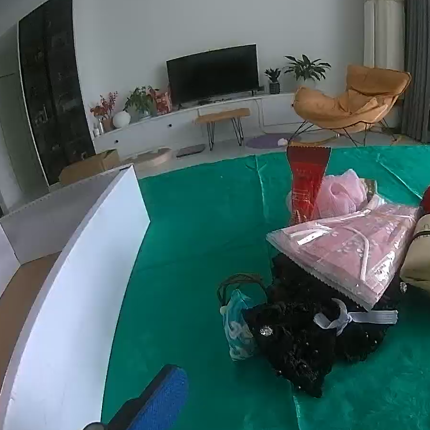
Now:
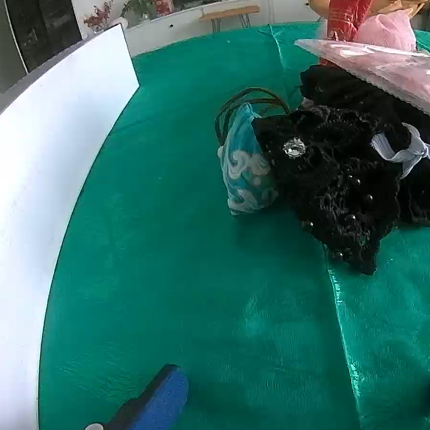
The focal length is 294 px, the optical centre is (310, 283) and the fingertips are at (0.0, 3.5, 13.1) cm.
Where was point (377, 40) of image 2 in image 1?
[328, 211]
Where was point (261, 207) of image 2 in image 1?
[250, 355]
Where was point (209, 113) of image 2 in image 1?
[210, 267]
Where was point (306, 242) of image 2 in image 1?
[280, 379]
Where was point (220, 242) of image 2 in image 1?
[226, 377]
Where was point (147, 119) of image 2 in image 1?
[161, 264]
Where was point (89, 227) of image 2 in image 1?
[128, 356]
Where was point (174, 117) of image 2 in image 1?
[183, 266]
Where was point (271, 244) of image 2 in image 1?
[258, 379]
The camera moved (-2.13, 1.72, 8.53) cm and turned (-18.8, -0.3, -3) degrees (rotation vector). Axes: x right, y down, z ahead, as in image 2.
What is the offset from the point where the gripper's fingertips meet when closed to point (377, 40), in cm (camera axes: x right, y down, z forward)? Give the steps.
Match in image 1: (328, 211)
Lens distortion: too large to triangulate
Depth by eye ≈ 15.3 cm
Right of the camera ≈ 4.8 cm
Down from the camera ≈ -17.4 cm
From the fingertips = (right, down, depth) − fingertips = (4.8, -17.4, 15.3) − (0.0, 3.5, 13.1) = (4.8, -20.9, 2.2) cm
Between the fingers? no
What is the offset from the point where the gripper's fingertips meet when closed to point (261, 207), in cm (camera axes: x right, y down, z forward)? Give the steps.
Match in image 1: (250, 355)
Lens distortion: too large to triangulate
Depth by eye ≈ 13.7 cm
Right of the camera ≈ -2.4 cm
Down from the camera ≈ -3.7 cm
From the fingertips = (right, down, depth) − fingertips = (-2.4, -3.7, 13.7) − (0.0, 3.5, 13.1) = (-2.4, -7.2, 0.6) cm
Between the fingers? no
